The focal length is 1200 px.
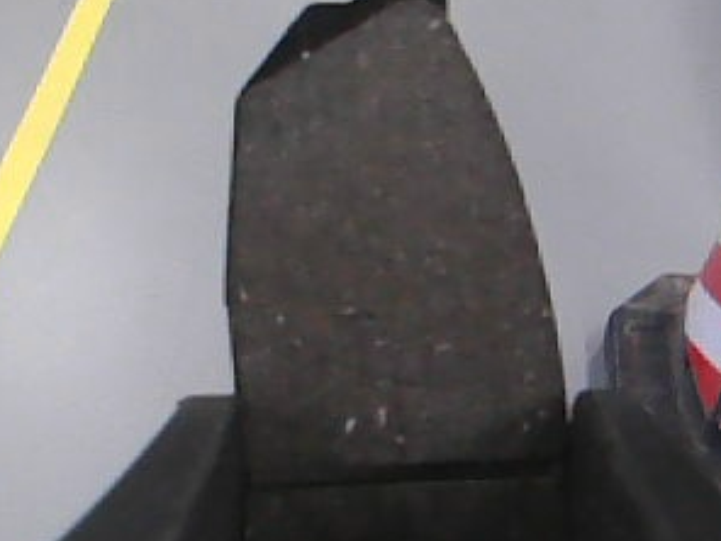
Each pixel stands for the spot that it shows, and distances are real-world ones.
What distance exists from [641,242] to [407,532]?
1.537 meters

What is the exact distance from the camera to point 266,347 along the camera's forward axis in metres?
0.130

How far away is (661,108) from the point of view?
183.2 cm

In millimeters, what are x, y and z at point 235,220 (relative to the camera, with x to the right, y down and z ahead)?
(-14, -5, 132)

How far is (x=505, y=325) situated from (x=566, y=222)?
1542mm

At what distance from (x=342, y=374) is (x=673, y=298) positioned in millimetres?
1388

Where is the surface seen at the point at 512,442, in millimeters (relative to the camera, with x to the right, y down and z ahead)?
(16, 18, 131)

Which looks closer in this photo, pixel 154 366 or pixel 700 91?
pixel 154 366

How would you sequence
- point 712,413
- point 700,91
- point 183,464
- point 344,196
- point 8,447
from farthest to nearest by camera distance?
point 700,91 > point 8,447 > point 712,413 > point 344,196 > point 183,464

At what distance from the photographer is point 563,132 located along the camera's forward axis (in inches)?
70.36

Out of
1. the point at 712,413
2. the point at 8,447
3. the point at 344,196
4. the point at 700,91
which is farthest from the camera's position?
the point at 700,91

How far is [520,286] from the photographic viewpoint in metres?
0.134

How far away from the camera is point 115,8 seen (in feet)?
6.603

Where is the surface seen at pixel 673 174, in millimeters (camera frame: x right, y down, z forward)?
(453, -138, 1721)

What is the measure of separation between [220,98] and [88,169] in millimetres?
238

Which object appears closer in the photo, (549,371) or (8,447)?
(549,371)

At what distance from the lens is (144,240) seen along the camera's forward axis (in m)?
1.614

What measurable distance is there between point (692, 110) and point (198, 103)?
2.489 ft

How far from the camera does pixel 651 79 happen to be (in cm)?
188.8

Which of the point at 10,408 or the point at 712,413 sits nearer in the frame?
the point at 712,413

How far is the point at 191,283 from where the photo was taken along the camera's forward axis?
1.556 m

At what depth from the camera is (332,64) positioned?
0.136m

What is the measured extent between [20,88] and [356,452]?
1827 millimetres
